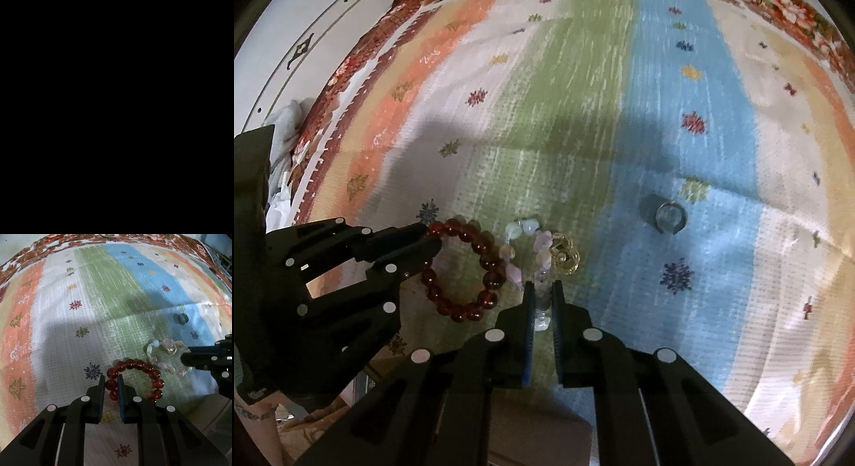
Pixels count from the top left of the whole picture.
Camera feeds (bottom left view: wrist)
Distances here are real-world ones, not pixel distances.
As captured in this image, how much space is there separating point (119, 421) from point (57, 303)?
0.699 feet

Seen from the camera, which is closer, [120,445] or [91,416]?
[91,416]

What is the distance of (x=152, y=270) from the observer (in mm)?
222

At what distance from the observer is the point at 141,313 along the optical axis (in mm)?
167

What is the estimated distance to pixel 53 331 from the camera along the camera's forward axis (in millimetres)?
147

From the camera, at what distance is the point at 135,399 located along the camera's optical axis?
77 millimetres

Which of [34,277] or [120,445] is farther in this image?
[34,277]

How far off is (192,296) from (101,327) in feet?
0.783

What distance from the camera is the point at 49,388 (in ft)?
0.388

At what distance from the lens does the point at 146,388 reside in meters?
0.132

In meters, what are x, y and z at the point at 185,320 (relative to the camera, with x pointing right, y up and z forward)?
(0.132, 0.056, 0.171)

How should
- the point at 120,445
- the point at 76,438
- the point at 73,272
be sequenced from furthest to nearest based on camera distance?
the point at 73,272, the point at 120,445, the point at 76,438

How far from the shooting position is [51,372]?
0.126m

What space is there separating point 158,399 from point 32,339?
0.209 m

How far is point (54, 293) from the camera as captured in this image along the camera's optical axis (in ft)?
0.579

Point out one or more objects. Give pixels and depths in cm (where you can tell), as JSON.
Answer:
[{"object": "striped cloth", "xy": [51, 334], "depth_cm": 14.5}, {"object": "red bracelet", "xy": [137, 365]}]

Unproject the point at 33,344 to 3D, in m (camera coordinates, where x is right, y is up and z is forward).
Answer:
(-0.130, 0.010, 0.138)

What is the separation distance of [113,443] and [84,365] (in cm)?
11.0
